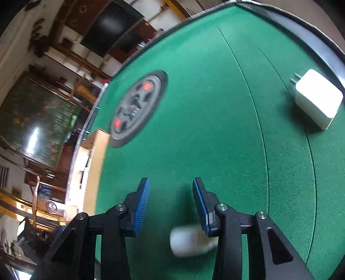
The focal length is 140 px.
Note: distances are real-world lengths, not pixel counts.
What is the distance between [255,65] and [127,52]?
282.6 cm

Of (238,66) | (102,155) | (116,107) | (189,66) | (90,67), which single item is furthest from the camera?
(90,67)

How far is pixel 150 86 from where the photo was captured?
30.8 cm

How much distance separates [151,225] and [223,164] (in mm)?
118

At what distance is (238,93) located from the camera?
0.151m

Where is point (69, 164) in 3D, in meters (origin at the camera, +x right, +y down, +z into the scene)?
(-2.360, 0.547, 2.438)

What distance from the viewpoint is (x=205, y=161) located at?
14.4cm

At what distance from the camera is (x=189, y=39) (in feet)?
1.027

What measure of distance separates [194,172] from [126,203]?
8.6 cm

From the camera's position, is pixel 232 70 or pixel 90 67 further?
pixel 90 67

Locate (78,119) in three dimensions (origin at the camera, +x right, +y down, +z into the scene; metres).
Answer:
(-1.340, -0.314, 1.588)

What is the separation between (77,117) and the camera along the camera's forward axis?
62.45 inches

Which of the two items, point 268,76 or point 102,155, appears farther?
point 102,155

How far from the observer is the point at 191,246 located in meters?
0.107

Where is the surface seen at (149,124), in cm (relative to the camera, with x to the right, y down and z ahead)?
(-4.1, -2.8, 24.2)

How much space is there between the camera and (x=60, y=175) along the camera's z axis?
2.178 meters

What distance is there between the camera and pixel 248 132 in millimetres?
125

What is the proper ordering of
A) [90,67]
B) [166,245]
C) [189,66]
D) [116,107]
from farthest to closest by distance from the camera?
[90,67] → [116,107] → [189,66] → [166,245]

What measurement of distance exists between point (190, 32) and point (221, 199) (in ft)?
1.554

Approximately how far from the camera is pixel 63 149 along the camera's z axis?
2.405m

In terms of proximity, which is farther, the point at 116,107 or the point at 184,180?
the point at 116,107

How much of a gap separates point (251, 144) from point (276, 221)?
7.8 cm

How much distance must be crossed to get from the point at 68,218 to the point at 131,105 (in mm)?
431
